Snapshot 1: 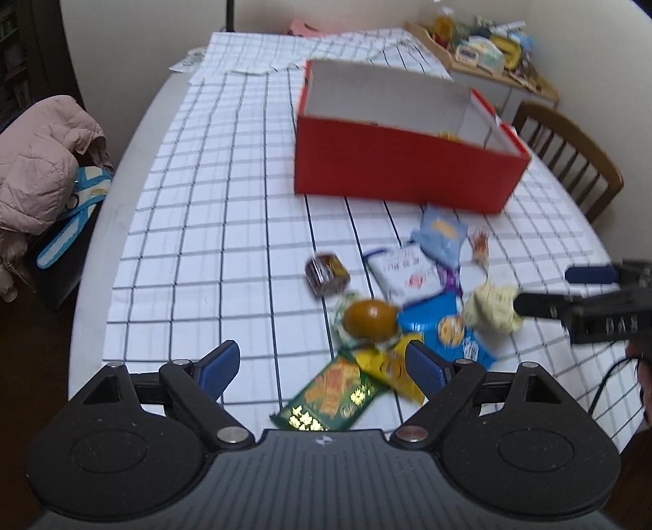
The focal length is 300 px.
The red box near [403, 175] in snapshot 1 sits 0.327 m from the camera.
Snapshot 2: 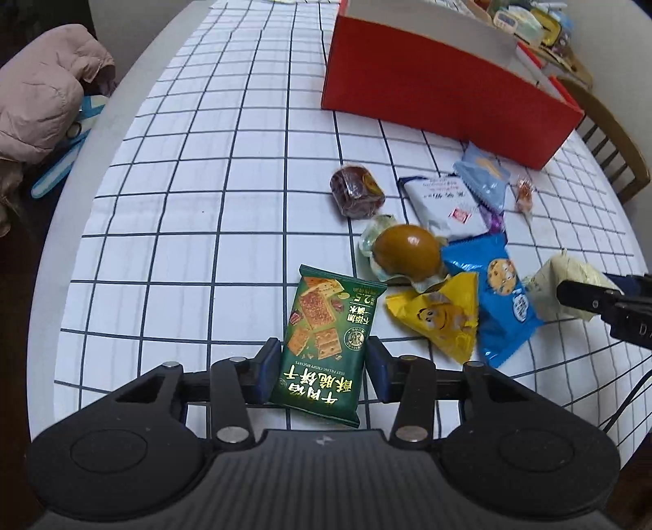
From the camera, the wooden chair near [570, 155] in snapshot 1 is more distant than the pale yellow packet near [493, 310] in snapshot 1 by 0.513 m.
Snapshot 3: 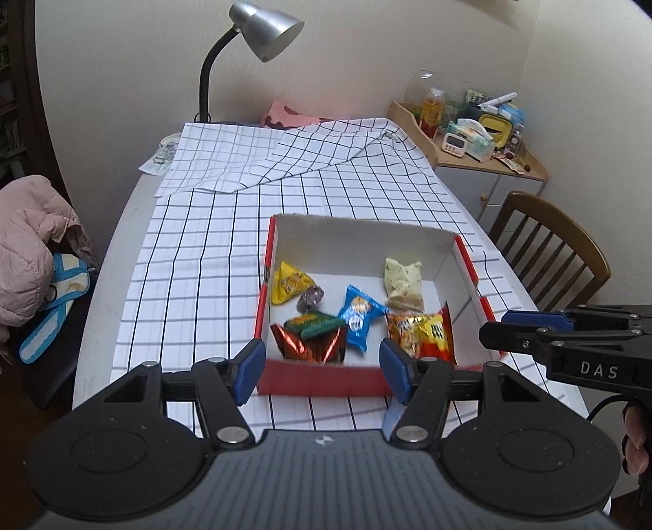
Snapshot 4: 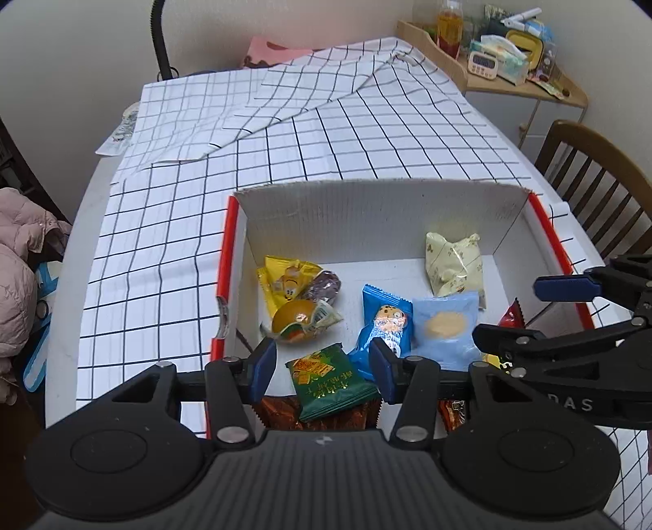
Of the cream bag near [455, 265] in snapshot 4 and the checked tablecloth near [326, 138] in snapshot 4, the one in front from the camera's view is the cream bag.
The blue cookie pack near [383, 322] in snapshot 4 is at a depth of 0.251 m.
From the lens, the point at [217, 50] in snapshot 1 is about 0.647 m away.
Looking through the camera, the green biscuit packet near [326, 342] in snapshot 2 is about 0.155 m away.
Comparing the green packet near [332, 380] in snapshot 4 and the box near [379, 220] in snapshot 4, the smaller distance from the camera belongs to the green packet.
